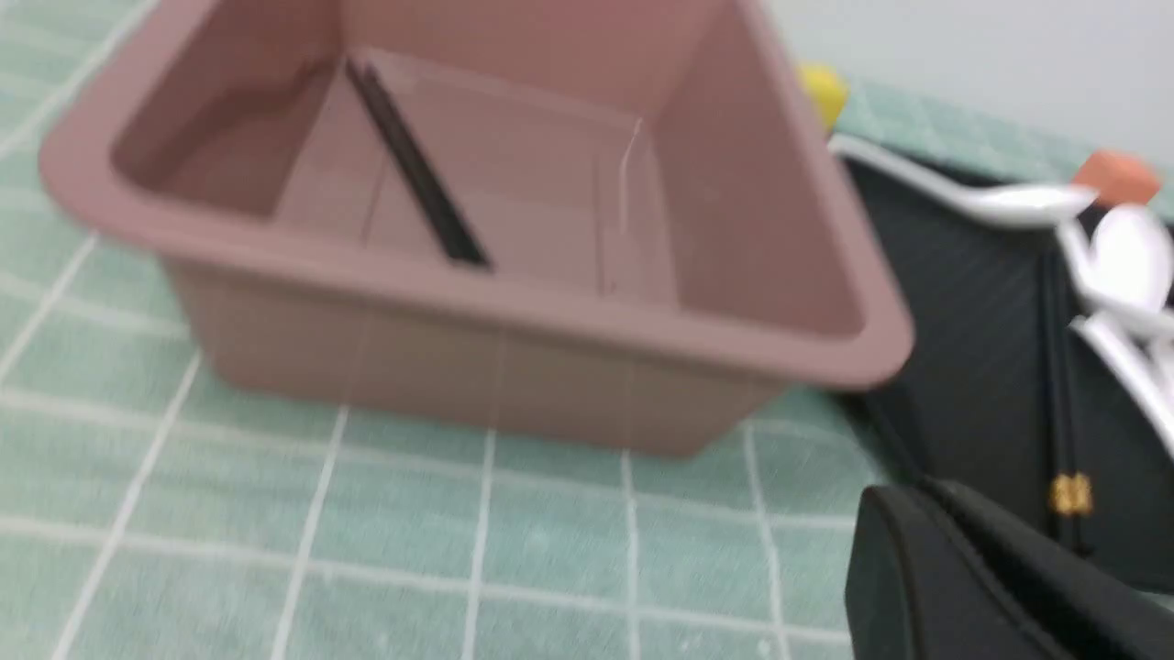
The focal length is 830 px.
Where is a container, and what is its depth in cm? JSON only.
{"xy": [686, 290], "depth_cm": 35.0}
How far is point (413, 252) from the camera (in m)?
0.326
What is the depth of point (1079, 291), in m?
0.444
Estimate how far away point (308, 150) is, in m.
0.355
